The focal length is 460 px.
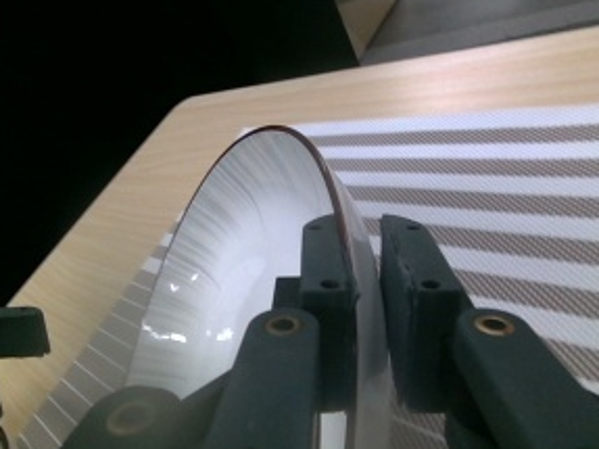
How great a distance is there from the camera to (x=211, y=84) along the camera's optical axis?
1.566m

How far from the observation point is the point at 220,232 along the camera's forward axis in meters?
0.197

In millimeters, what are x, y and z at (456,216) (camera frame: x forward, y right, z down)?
(220, 77, -4)

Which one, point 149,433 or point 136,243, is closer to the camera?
point 149,433

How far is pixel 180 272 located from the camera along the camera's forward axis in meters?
0.207

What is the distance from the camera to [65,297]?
1.255 ft

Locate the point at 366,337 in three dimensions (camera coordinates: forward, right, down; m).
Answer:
(0.083, 0.012, 0.021)

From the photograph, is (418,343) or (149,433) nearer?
(149,433)

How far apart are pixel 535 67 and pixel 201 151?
281 millimetres

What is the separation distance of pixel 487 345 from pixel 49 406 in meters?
0.319

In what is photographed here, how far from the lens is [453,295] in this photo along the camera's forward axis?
7.6 cm

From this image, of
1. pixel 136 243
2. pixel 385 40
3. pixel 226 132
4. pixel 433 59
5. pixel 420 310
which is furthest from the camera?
pixel 385 40

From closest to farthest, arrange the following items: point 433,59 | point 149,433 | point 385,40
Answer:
1. point 149,433
2. point 433,59
3. point 385,40

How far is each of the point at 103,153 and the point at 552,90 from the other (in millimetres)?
1302

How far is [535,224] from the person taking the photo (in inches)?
7.62

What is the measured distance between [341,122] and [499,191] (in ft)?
0.471

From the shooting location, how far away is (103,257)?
1.283 ft

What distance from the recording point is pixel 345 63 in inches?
54.52

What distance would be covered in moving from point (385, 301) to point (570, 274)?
11.9cm

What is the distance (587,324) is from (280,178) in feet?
0.410

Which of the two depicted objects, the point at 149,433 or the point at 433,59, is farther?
the point at 433,59

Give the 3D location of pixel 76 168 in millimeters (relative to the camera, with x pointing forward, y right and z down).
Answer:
(1283, -619, -157)

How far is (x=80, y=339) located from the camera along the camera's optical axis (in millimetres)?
329
